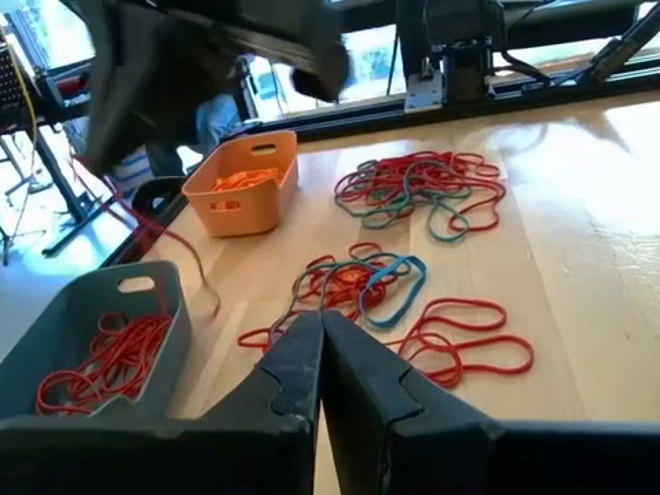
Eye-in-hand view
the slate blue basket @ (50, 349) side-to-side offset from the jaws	left 7.3 inches
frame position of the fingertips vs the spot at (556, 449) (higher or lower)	higher
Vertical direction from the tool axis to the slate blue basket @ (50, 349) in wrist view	down
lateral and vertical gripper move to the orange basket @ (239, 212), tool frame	left 2.1 inches and down 2.4 inches
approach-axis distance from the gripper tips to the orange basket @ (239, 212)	13.6 inches
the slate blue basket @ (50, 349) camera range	13.2 inches
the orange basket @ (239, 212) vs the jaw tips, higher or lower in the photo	higher
